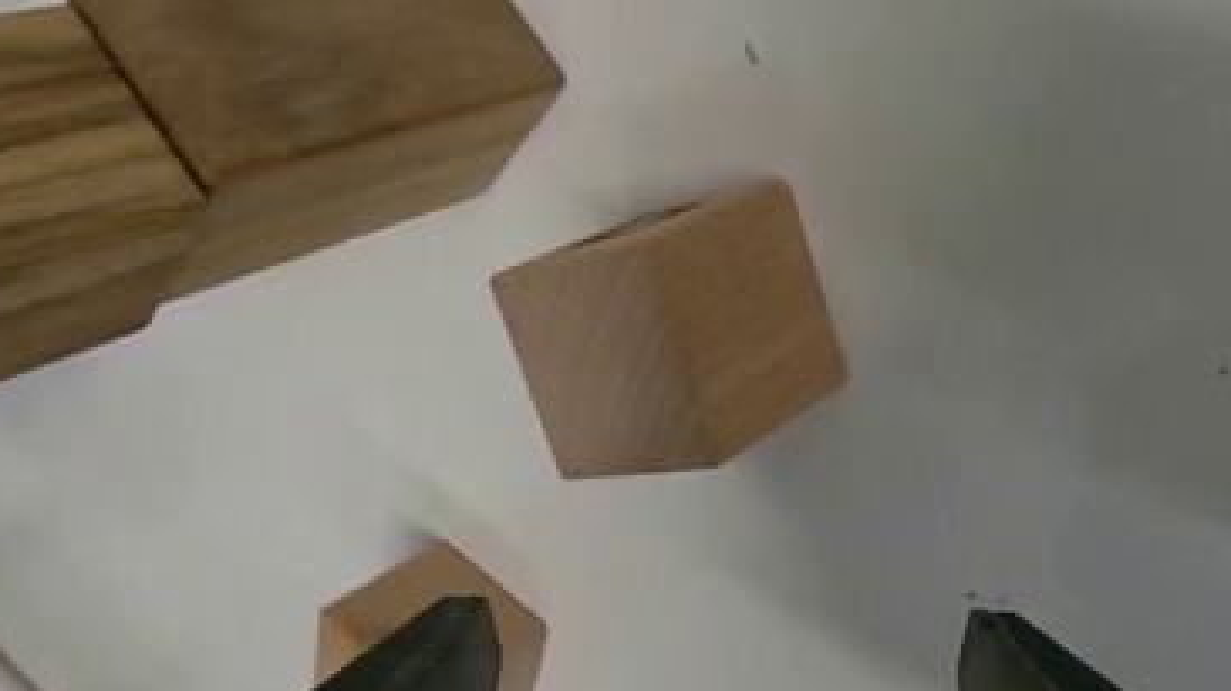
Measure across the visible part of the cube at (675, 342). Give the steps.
Physical size ≈ 4.1 cm
Edge pixels: (529, 396), (821, 290)
Apparent size = √((821 − 529)² + (396 − 290)²) = 311 px
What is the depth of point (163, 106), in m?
0.151
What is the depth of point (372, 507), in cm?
26.6
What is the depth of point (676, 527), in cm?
21.5
